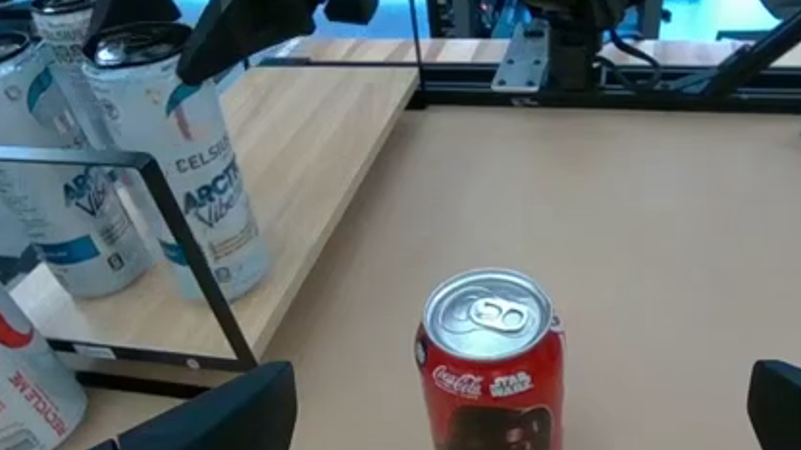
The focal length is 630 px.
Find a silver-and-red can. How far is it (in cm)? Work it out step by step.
Location: (488, 350)
Edge pixels: (424, 394), (563, 394)
Apparent span = 563 - 424 = 139 px
True span ≈ 6.1 cm
Depth = focal length · true span / apparent span = 630 · 6.1 / 139 = 27.6 cm
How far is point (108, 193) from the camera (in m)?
0.396
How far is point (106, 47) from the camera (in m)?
0.311
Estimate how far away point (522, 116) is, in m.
0.693
